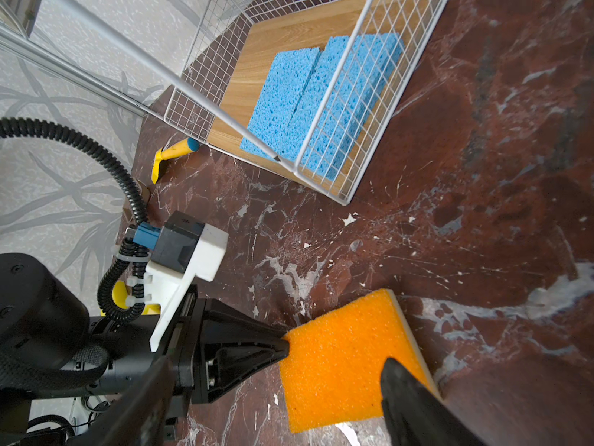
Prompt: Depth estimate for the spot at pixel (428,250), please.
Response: I'd estimate 193 millimeters.

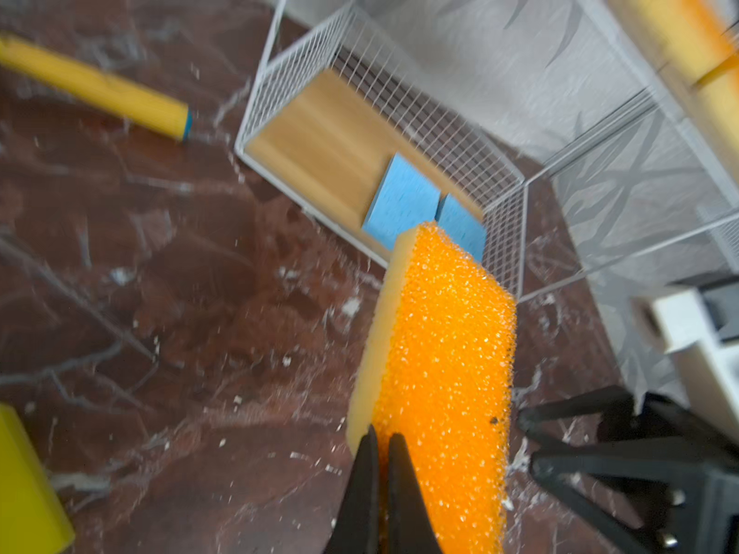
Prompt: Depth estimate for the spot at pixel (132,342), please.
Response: I'd estimate 208 millimeters.

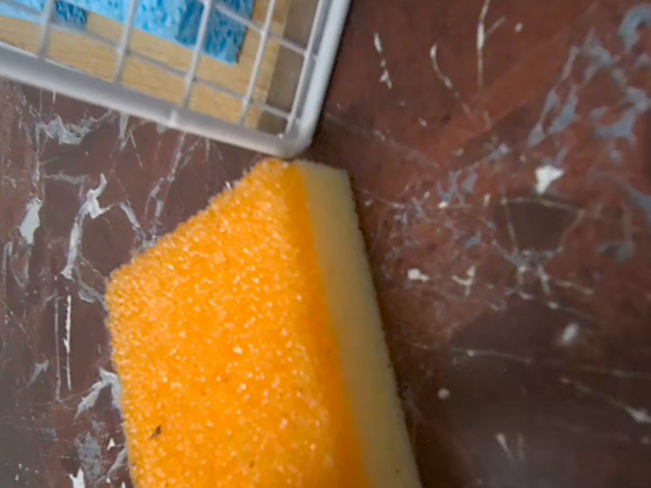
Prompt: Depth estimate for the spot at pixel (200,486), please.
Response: I'd estimate 116 millimeters.

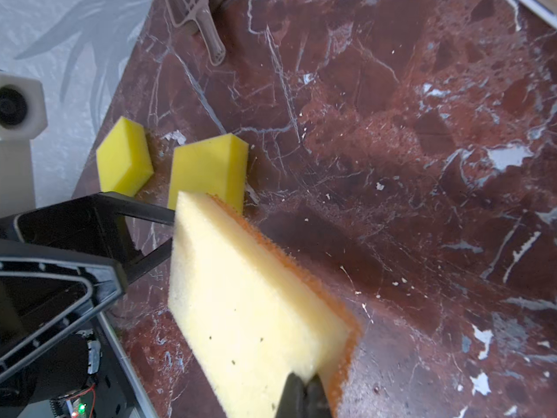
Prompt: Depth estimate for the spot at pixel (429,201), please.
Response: I'd estimate 192 millimeters.

